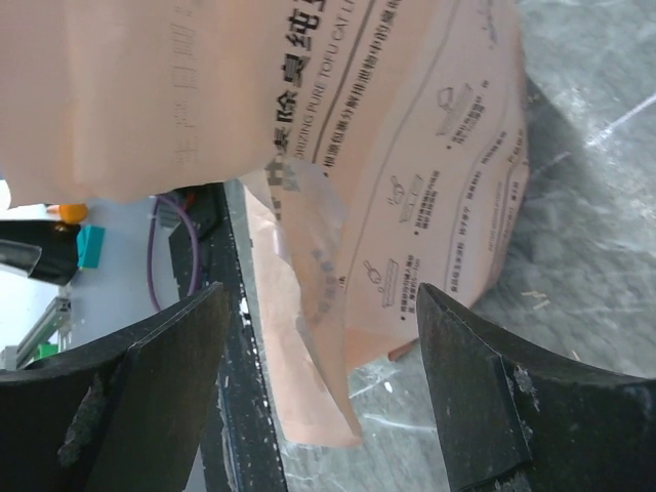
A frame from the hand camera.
Q: How far the fingers are from the paper bag near x=395, y=194? Give it in centimeters. Round it.
A: around 7cm
